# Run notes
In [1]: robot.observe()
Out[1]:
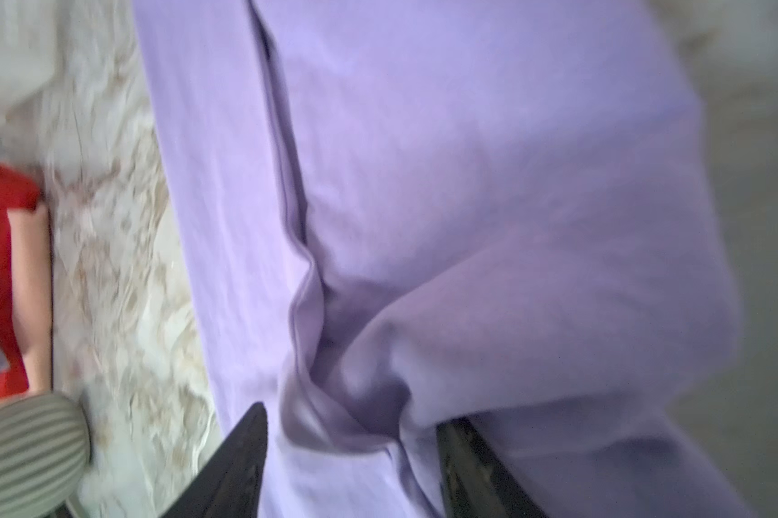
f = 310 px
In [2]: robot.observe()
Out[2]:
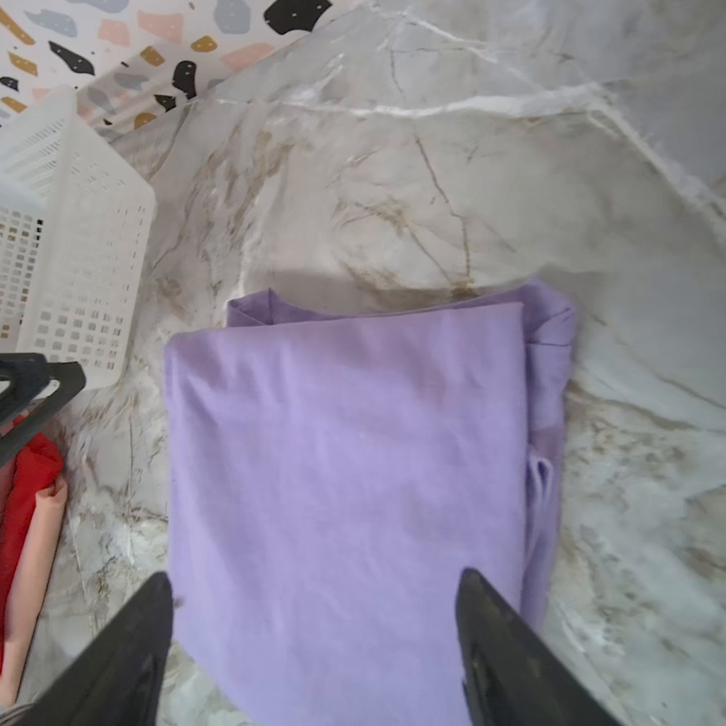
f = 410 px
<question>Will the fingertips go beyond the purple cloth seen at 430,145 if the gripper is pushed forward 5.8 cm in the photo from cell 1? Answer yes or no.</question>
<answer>Yes</answer>
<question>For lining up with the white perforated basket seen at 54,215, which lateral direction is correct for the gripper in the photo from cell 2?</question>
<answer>Left</answer>
